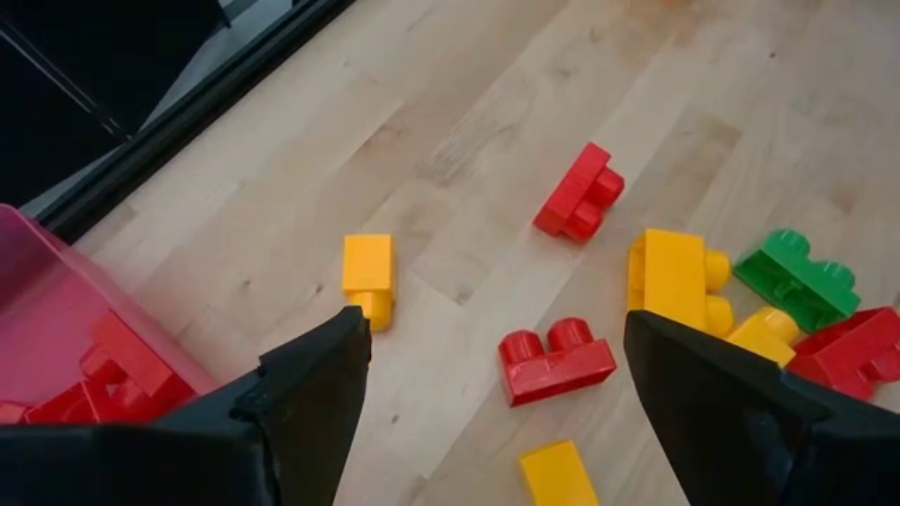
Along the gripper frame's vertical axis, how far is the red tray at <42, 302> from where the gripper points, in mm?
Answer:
81 mm down
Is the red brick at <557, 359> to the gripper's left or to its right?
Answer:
Right
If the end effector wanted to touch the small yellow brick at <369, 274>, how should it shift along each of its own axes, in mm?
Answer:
64 mm left, 53 mm down and 169 mm forward
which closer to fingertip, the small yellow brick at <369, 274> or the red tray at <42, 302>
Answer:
The small yellow brick
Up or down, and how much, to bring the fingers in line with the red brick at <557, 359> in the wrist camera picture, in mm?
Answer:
92 mm down
